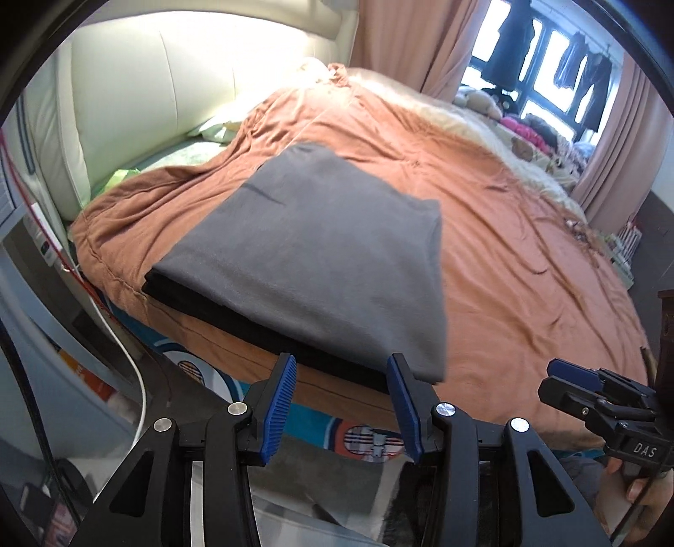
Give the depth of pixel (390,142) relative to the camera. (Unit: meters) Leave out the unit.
0.697
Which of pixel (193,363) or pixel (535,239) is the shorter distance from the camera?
pixel (193,363)
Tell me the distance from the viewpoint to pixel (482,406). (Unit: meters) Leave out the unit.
0.223
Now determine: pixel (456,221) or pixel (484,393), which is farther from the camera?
pixel (456,221)
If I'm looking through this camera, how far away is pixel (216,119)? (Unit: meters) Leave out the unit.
0.506
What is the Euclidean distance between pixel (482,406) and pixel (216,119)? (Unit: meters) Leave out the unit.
0.781
